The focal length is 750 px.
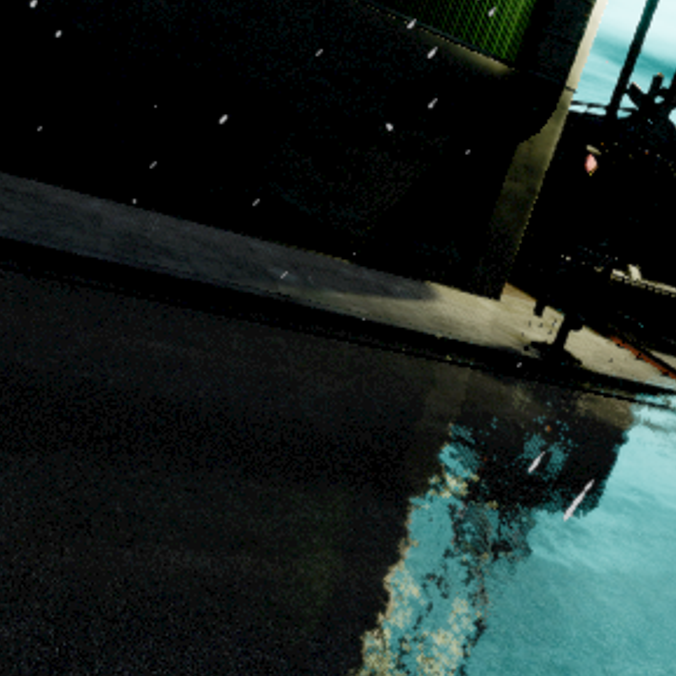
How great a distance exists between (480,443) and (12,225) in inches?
258

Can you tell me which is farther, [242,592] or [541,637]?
[541,637]

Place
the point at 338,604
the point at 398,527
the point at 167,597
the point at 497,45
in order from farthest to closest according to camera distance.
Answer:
the point at 497,45, the point at 398,527, the point at 338,604, the point at 167,597

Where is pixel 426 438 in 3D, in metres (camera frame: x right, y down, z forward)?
(1.00, 1.06, 8.25)

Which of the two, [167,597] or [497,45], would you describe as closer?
[167,597]

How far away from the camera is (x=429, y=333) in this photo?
11.6 m

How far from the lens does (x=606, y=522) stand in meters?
7.54

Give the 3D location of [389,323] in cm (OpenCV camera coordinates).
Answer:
(82, -24, 1135)

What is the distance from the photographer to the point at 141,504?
5.58 meters

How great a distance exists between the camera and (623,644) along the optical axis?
5.57 meters

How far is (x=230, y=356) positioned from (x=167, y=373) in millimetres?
1093

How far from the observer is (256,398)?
791 centimetres

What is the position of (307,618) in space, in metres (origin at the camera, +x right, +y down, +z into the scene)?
(-0.15, 1.68, 4.90)

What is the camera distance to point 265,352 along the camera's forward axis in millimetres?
9360

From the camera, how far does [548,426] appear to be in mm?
9929

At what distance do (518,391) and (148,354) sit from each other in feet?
18.0

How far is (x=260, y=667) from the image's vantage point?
442cm

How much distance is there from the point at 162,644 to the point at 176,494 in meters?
1.52

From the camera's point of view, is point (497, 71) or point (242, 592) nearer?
point (242, 592)

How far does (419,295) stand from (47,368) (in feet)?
27.3

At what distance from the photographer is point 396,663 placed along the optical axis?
473 cm

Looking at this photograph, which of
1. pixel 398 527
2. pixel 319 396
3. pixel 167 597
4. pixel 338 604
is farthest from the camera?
pixel 319 396

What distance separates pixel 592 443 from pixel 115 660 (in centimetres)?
720
